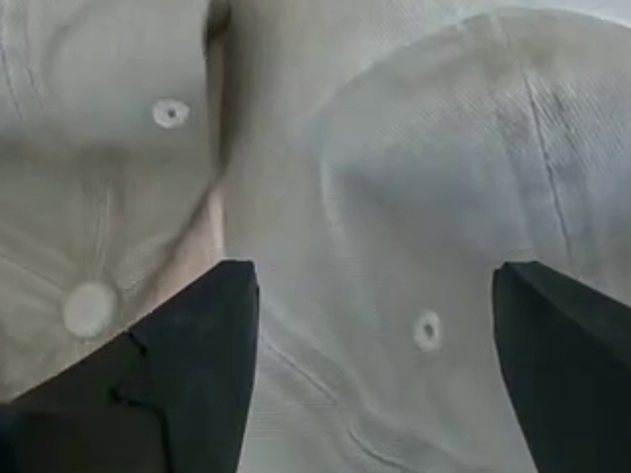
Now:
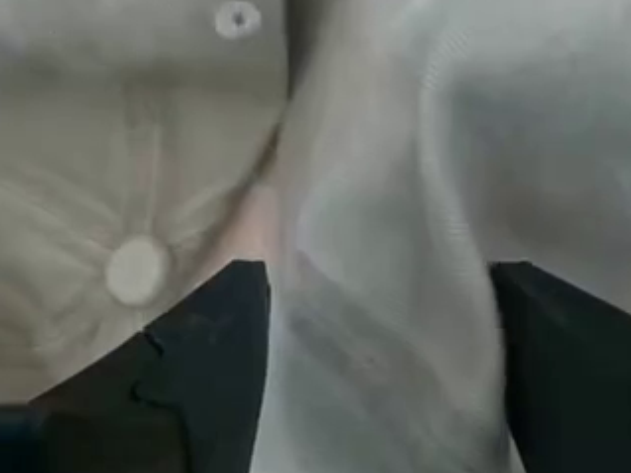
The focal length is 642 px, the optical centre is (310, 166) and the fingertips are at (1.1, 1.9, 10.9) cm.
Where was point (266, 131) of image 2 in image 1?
[197, 196]
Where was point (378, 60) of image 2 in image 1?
[295, 141]
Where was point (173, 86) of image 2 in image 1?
[121, 160]
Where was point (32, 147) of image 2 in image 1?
[1, 207]
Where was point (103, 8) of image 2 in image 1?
[65, 103]
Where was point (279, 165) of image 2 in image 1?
[211, 222]
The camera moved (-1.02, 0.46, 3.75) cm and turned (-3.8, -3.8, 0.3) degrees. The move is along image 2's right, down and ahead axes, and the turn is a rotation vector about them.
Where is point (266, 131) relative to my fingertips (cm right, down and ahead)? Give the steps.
In image 1: (197, 196)
Lens distortion: small
Corrected for the turn = (197, 196) rotated by (3.8, 3.8, -0.3) degrees = (241, 154)
Shift in x = 241 - 266 = -25 px
Pixels from centre = 241 - 310 = -69 px
Depth = (focal length · move right - pixels from centre · move ahead) / shift = (642 · (-1.02) - (-69) · 3.75) / (-25) = (-654.84 - (-258.75)) / (-25) = -396.09 / (-25) = 15.8 cm
Right of the camera = (x - centre x) · depth / focal length = (266 - 310) · 15.8 / 642 = -1.1 cm
Down from the camera = (y - centre y) · depth / focal length = (131 - 166) · 15.8 / 642 = -0.9 cm
Offset = (right, down, depth) - fingertips = (-1.1, -0.9, 15.8) - (1.1, 1.9, 10.9) = (-2.2, -2.8, 4.9) cm
Would closing now pinch that exact spot? no
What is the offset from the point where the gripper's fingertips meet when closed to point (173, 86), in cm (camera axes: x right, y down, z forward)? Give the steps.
In image 1: (121, 160)
Lens distortion: small
Corrected for the turn = (121, 160) rotated by (3.8, 3.8, -0.3) degrees = (166, 119)
Shift in y = 119 - 86 = 33 px
Pixels from centre = 119 - 166 = -47 px
Depth = (focal length · move down - pixels from centre · move ahead) / shift = (642 · 0.46 - (-47) · 3.75) / 33 = (295.32 - (-176.25)) / 33 = 471.57 / 33 = 14.3 cm
Right of the camera = (x - centre x) · depth / focal length = (173 - 310) · 14.3 / 642 = -3.1 cm
Down from the camera = (y - centre y) · depth / focal length = (86 - 166) · 14.3 / 642 = -1.8 cm
Offset = (right, down, depth) - fingertips = (-3.1, -1.8, 14.3) - (1.1, 1.9, 10.9) = (-4.2, -3.7, 3.4) cm
Would closing now pinch that exact spot? no
